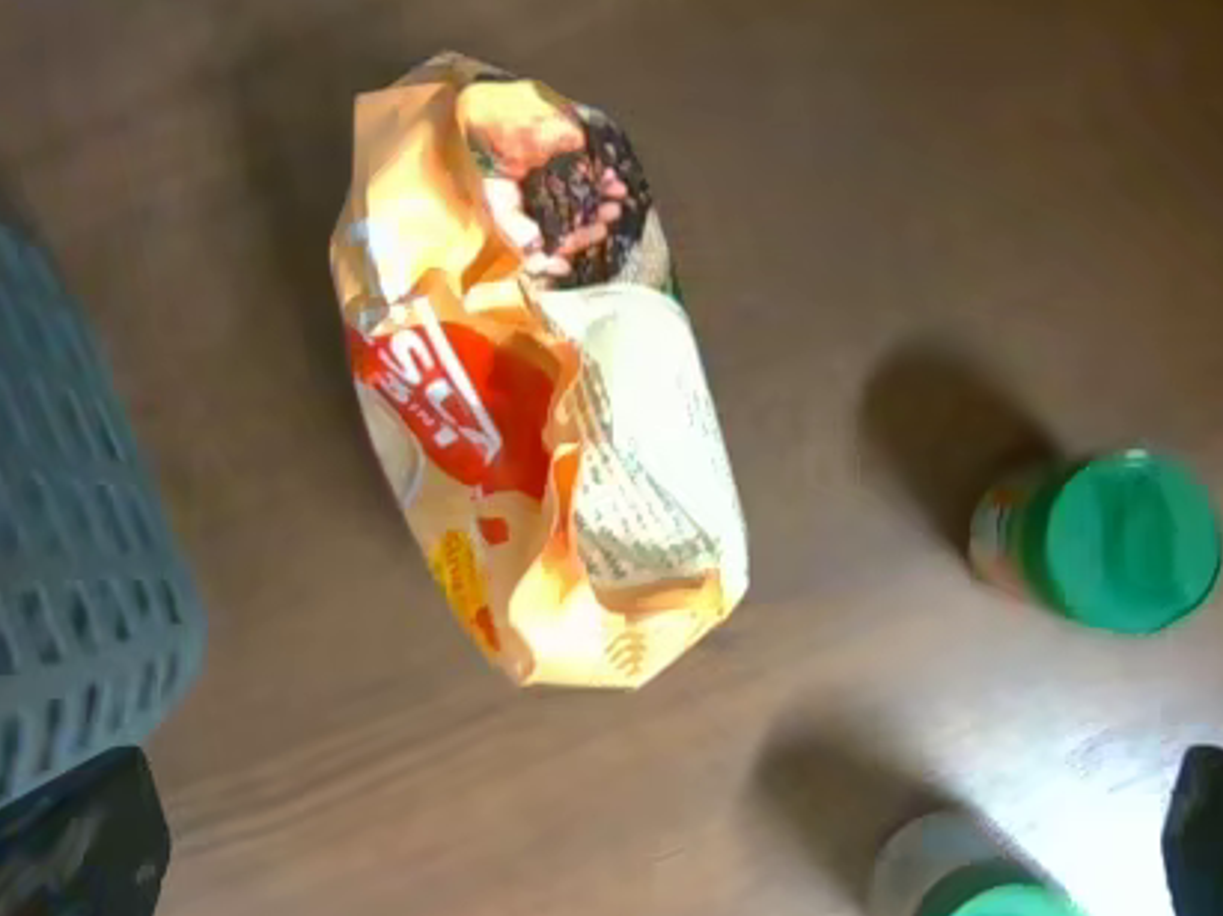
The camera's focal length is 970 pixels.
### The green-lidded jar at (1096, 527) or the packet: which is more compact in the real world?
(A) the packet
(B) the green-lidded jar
(B) the green-lidded jar

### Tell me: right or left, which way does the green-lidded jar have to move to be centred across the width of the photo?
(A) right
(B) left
(B) left

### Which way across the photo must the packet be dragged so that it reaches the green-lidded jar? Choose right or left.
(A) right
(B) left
(A) right

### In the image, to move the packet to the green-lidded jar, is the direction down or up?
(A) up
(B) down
(B) down

